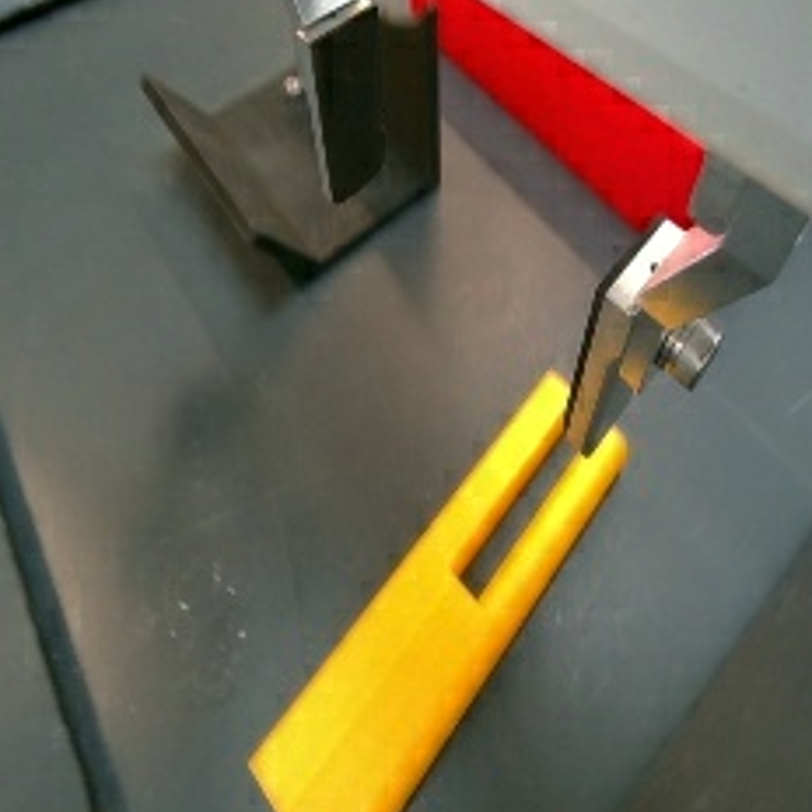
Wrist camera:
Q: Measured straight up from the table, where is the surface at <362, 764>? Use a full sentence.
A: Measured up from the table, the surface at <362, 764> is at 0.015 meters.
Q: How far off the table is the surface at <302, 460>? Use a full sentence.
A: The surface at <302, 460> is 0.000 meters above the table.
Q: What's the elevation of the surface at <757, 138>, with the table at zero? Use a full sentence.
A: Measured up from the table, the surface at <757, 138> is at 0.158 meters.
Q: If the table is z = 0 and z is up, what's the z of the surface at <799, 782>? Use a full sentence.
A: The surface at <799, 782> is 0.035 meters above the table.
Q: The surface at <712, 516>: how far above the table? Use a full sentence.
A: The surface at <712, 516> is 0.000 meters above the table.
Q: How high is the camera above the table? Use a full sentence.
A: The camera is 0.195 meters above the table.
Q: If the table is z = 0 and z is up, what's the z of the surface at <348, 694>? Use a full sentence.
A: Measured up from the table, the surface at <348, 694> is at 0.015 meters.
